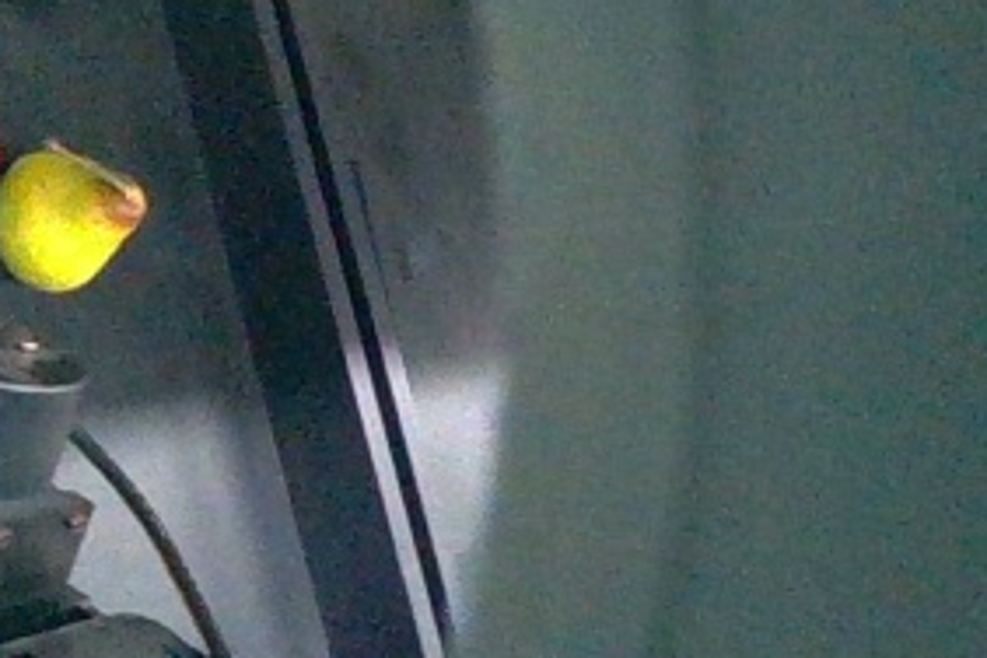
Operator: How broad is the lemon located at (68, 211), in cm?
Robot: 7
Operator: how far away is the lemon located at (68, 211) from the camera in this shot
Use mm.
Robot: 712
